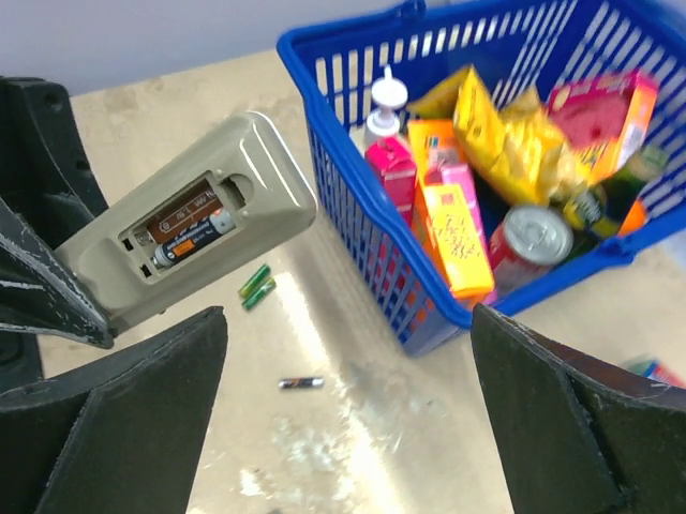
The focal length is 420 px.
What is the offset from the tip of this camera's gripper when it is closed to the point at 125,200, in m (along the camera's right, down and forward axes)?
(-0.093, -0.044, 0.025)

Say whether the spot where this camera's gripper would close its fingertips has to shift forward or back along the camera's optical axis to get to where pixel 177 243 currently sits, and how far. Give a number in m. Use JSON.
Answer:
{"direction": "forward", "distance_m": 0.021}

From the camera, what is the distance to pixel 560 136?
17.96 inches

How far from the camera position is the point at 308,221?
0.160 metres

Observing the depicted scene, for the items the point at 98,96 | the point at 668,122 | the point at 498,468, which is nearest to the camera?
the point at 498,468

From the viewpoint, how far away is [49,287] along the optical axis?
0.181m

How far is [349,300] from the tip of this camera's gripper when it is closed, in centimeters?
31.5

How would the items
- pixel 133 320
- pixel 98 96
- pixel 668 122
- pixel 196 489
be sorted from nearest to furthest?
pixel 133 320 < pixel 196 489 < pixel 668 122 < pixel 98 96

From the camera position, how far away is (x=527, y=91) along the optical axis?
0.502m

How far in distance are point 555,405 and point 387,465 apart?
0.342 m

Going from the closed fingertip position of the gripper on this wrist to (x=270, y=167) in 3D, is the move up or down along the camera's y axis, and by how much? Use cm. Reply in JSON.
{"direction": "up", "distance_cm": 5.2}

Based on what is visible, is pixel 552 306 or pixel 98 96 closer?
pixel 552 306

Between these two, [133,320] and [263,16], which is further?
[263,16]

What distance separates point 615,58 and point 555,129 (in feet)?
0.358

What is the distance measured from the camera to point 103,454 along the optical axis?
75 mm

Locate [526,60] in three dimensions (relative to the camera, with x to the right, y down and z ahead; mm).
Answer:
(211, -244, 501)

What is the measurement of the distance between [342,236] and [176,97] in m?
0.321

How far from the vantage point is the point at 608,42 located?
469mm

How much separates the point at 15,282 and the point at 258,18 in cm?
58.6

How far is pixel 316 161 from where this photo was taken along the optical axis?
0.445 meters

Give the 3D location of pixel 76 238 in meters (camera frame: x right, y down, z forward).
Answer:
(-0.121, -0.011, 0.184)

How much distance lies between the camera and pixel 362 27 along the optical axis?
0.367 metres

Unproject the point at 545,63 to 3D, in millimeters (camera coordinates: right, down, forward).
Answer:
(242, -250, 521)

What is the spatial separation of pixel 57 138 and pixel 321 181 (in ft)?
0.917

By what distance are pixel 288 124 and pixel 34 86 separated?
403mm

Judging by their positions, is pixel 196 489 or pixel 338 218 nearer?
pixel 196 489

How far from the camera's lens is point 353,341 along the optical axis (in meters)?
0.442
